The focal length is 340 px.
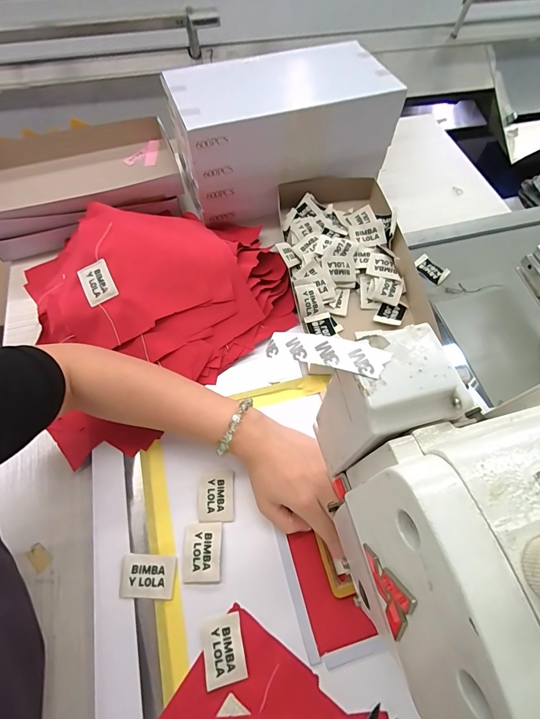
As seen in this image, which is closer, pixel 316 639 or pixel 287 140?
pixel 316 639

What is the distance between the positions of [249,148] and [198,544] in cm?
48.5

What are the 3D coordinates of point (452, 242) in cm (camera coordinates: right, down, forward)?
(29.1, -18.7, 54.8)

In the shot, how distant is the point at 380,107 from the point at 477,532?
55.5 cm

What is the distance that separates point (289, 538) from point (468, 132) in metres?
2.085

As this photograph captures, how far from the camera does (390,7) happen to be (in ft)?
4.347

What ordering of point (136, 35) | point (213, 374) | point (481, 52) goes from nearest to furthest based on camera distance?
point (213, 374) < point (136, 35) < point (481, 52)

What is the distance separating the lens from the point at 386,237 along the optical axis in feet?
1.622

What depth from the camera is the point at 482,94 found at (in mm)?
1061

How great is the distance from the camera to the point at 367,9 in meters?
1.310

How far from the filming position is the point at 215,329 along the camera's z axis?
0.419m

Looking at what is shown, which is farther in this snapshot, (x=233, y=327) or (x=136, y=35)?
(x=136, y=35)

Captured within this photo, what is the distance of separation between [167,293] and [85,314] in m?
0.096

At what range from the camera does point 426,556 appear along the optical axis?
12.3 centimetres

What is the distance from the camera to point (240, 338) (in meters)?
0.429

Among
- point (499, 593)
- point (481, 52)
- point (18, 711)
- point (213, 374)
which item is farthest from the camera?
point (481, 52)

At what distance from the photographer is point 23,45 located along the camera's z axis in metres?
0.788

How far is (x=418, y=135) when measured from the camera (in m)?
0.706

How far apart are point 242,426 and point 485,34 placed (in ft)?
4.518

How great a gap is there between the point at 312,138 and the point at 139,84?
2.168ft

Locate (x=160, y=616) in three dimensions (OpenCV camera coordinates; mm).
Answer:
(-99, 233, 312)

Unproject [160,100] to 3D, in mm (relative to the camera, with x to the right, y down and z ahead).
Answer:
(-278, -658, 872)

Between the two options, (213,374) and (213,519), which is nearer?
(213,519)
